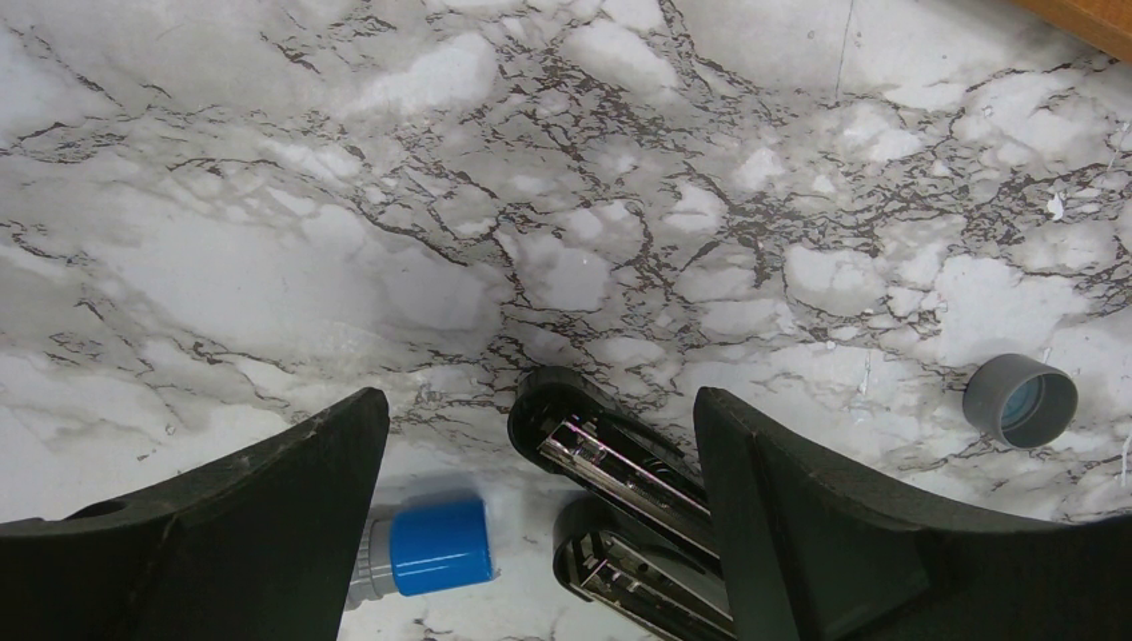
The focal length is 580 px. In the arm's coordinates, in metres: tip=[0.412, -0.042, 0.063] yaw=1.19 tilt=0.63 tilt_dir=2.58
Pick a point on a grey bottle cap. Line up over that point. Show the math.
Grey bottle cap: at (1020, 397)
Spot straight below the gripper: (529, 348)
Gap right in the picture ~ 0.189 m
Gap up in the picture ~ -0.026 m
Picture right, in the arm's axes = (cos(yaw), sin(yaw)) = (cos(1.19), sin(1.19)) = (0.372, 0.928)
Picture up, in the arm's axes = (-sin(yaw), cos(yaw)) = (-0.928, 0.372)
Move = gap right * picture right + gap up * picture up = 0.189 * (0.372, 0.928) + (-0.026) * (-0.928, 0.372) = (0.094, 0.166) m
New position = tip + move = (0.412, -0.042) + (0.094, 0.166) = (0.506, 0.124) m
Length of the move = sqrt(0.094**2 + 0.166**2) = 0.191 m
Lined up before the move (within 0.02 m)? 0.191 >= 0.02, so no
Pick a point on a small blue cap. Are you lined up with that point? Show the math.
Small blue cap: at (438, 533)
Spot straight below the gripper: (529, 348)
Gap right in the picture ~ -0.032 m
Gap up in the picture ~ -0.057 m
Picture right, in the arm's axes = (cos(yaw), sin(yaw)) = (cos(1.19), sin(1.19)) = (0.372, 0.928)
Picture up, in the arm's axes = (-sin(yaw), cos(yaw)) = (-0.928, 0.372)
Move = gap right * picture right + gap up * picture up = -0.032 * (0.372, 0.928) + (-0.057) * (-0.928, 0.372) = (0.041, -0.051) m
New position = tip + move = (0.412, -0.042) + (0.041, -0.051) = (0.453, -0.093) m
Length of the move = sqrt(0.041**2 + (-0.051)**2) = 0.065 m
Lined up (within 0.02 m)? 0.065 >= 0.02, so no
